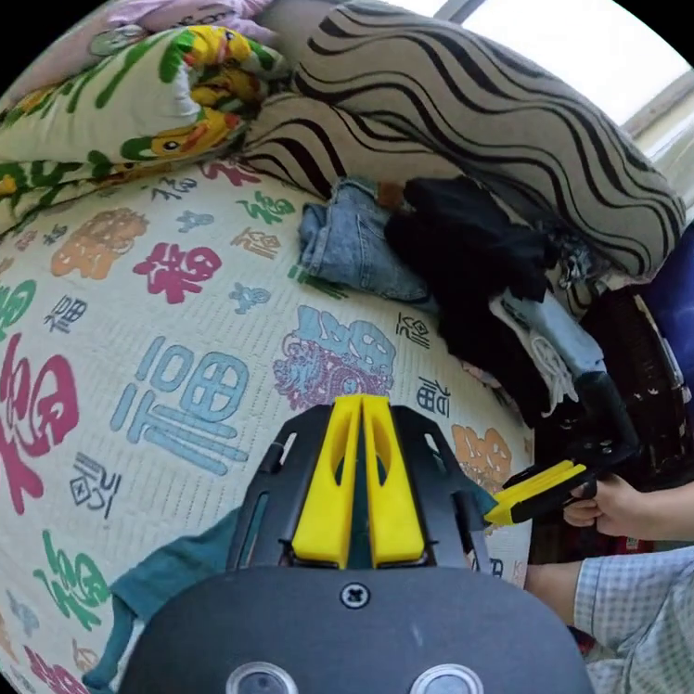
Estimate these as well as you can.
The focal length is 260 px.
[INFO] estimated depth of the spot at [306, 186]: 54.7 cm
[INFO] depth reading for the spot at [566, 414]: 50.5 cm
[INFO] far object the spot at [457, 371] vs the spot at [187, 507]: the spot at [457, 371]
[INFO] 3D distance between the spot at [306, 186] and the spot at [457, 371]: 52.1 cm
[INFO] which nearer the spot at [553, 256] or the spot at [236, 408]: the spot at [236, 408]
[INFO] the spot at [187, 507] → the spot at [553, 256] length: 64.8 cm
[INFO] the spot at [327, 347] camera depth: 36.4 cm
